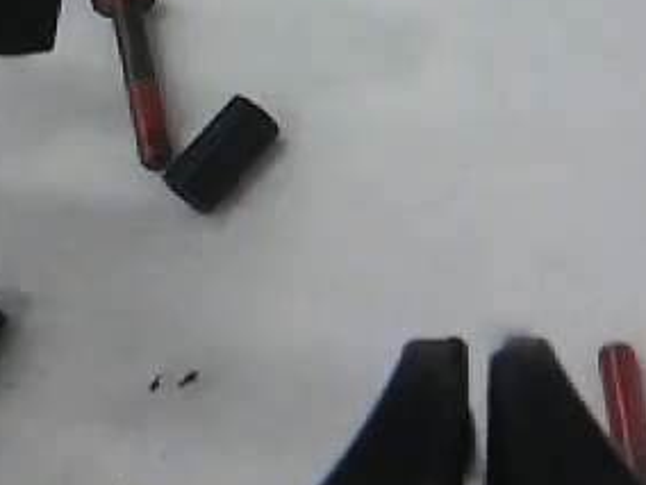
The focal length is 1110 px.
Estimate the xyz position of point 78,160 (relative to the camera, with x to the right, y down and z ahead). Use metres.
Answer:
(-0.075, -0.026, 0.357)

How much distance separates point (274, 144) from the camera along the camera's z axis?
0.342 m

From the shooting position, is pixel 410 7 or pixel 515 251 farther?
pixel 410 7

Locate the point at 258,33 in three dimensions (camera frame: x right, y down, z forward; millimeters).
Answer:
(-21, -68, 361)

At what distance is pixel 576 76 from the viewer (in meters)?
0.324

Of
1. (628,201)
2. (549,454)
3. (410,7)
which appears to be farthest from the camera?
(410,7)

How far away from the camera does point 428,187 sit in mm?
321

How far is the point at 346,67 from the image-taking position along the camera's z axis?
347 millimetres

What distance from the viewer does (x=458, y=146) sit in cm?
32.4

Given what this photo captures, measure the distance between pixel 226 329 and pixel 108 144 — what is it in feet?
0.254

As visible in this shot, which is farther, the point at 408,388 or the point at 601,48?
the point at 601,48

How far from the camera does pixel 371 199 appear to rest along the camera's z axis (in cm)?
32.4

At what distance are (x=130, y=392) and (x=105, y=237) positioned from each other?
0.163ft

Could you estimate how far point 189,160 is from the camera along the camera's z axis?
0.331 meters

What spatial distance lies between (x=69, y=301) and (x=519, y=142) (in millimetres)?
138

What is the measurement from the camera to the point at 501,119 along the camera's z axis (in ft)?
1.064

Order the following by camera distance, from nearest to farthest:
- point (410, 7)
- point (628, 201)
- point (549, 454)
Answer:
point (549, 454) < point (628, 201) < point (410, 7)

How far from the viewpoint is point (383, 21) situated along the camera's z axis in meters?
0.351

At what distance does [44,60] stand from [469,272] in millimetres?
164

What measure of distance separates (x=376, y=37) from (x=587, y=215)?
0.092 meters

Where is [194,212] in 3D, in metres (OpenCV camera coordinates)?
(-0.038, -0.009, 0.338)

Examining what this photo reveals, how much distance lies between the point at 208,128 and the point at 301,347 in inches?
2.86

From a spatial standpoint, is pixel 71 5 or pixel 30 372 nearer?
pixel 30 372
